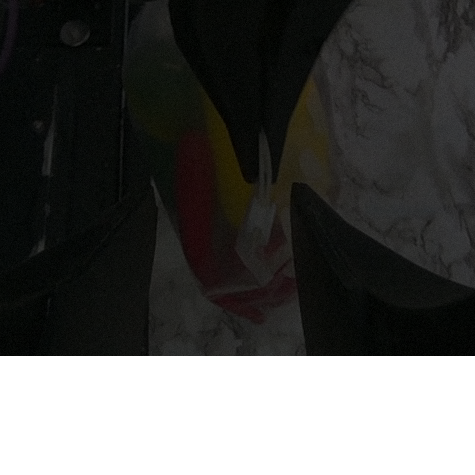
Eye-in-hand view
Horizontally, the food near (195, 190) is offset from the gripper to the left.
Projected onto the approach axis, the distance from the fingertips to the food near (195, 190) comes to 0.085 meters.
